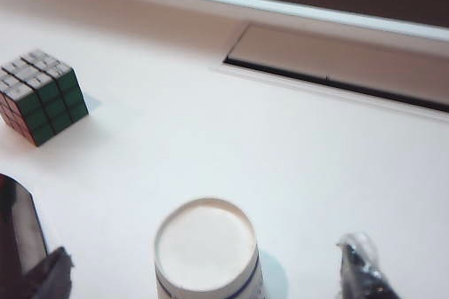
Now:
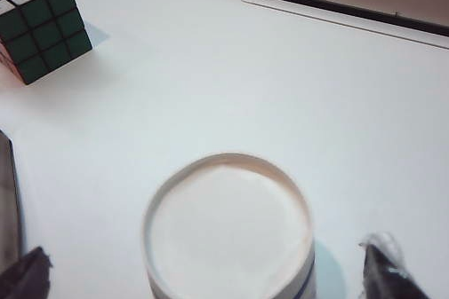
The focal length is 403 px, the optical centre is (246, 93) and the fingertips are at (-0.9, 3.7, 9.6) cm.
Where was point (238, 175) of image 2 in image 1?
[210, 211]
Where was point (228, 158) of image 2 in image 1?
[204, 201]
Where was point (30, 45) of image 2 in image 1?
[42, 116]
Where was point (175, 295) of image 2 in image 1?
[176, 283]
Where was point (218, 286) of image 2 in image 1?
[200, 276]
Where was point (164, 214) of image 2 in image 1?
[166, 237]
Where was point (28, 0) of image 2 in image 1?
[42, 83]
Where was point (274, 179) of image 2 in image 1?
[232, 212]
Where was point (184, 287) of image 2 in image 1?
[181, 278]
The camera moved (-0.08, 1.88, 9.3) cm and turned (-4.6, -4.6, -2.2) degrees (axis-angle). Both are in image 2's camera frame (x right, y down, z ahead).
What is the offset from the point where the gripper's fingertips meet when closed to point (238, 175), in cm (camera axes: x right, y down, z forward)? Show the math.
In image 1: (210, 211)
Lens distortion: small
Without the rotation = (210, 211) rotated by (4.6, 4.6, 2.2) degrees = (239, 175)
Shift in x = 239 - 238 = 1 px, too small to triangulate
Depth ~ 13.9 cm
Right of the camera = (x - centre x) * depth / focal length = (238 - 246) * 13.9 / 403 = -0.3 cm
Down from the camera = (y - centre y) * depth / focal length = (175 - 93) * 13.9 / 403 = 2.8 cm
From the fingertips = (right, down, depth) - fingertips = (-0.3, 2.8, 13.9) - (-0.9, 3.7, 9.6) = (0.6, -0.9, 4.3) cm
If I closed now, would that point be between the fingertips? no
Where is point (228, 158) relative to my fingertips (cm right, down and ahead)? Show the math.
In image 1: (204, 201)
Lens distortion: small
Without the rotation = (204, 201) rotated by (4.6, 4.6, 2.2) degrees = (234, 165)
Shift in y = 165 - 158 = 7 px, too small to triangulate
Depth ~ 14.5 cm
Right of the camera = (x - centre x) * depth / focal length = (228 - 246) * 14.5 / 403 = -0.6 cm
Down from the camera = (y - centre y) * depth / focal length = (158 - 93) * 14.5 / 403 = 2.3 cm
From the fingertips = (right, down, depth) - fingertips = (-0.6, 2.3, 14.5) - (-0.9, 3.7, 9.6) = (0.3, -1.4, 4.9) cm
If I closed now, would that point be between the fingertips? no
